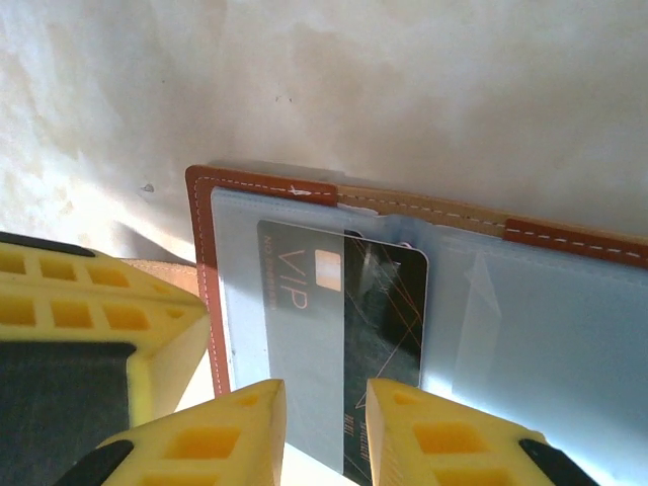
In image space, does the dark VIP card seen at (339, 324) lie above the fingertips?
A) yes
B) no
A)
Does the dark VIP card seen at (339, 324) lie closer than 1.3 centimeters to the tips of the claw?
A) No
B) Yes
A)
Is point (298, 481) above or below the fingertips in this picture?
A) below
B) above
A)
